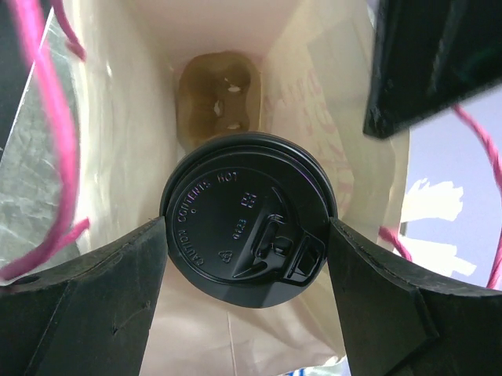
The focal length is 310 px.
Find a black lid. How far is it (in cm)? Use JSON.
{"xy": [247, 227], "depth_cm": 14.2}
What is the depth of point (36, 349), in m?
0.063
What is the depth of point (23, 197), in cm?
29.6
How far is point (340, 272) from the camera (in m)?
0.121
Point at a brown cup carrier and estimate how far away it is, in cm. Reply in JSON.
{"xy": [218, 98], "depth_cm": 36.2}
